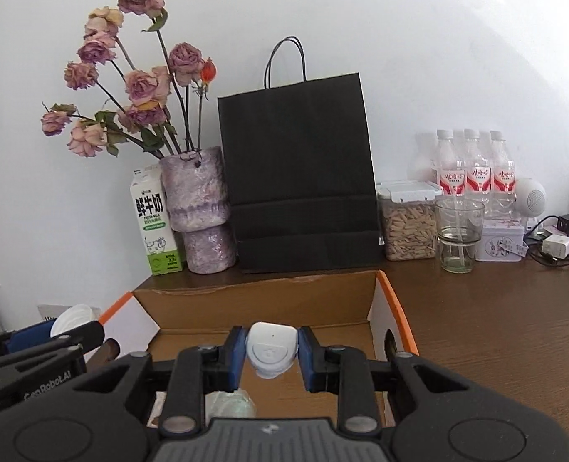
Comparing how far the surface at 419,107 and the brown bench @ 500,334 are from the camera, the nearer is the brown bench @ 500,334.
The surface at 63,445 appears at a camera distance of 4cm.
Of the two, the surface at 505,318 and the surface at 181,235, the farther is the surface at 181,235.
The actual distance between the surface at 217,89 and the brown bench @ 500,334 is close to 65cm.
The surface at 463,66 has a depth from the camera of 49cm.
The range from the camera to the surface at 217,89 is 60cm.
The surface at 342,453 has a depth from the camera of 4cm.
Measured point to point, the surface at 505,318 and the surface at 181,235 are 62cm apart.
